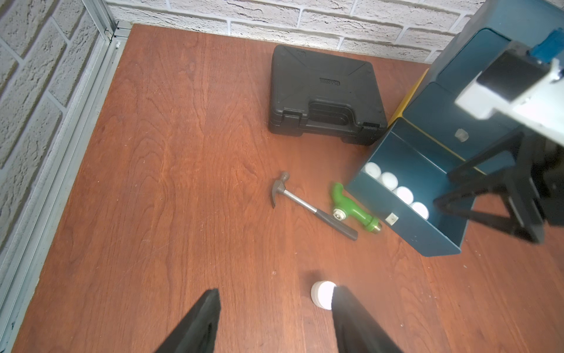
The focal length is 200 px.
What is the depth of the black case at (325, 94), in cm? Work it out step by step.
True size: about 22.1 cm
Edge pixels: (271, 88), (381, 102)
Apparent size = sqrt((381 - 271)^2 + (102 - 88)^2) = 111 px
Distance = focal length * true size / apparent size = 200 * 22.1 / 111 = 39.8 cm
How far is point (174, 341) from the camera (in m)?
0.062
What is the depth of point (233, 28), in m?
0.523
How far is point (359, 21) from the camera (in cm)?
53.2
